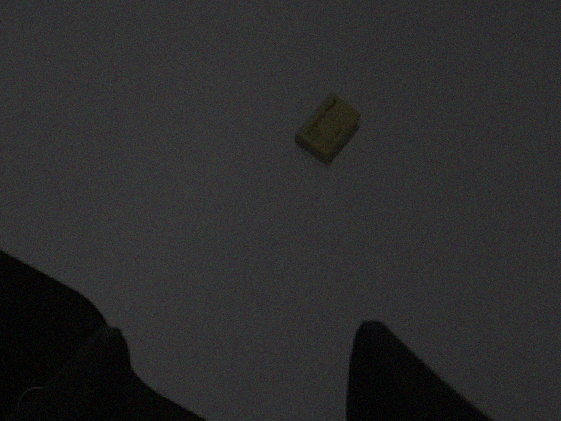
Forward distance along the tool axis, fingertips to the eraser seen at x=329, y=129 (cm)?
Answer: 22.4
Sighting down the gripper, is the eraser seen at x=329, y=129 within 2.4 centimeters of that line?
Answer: no
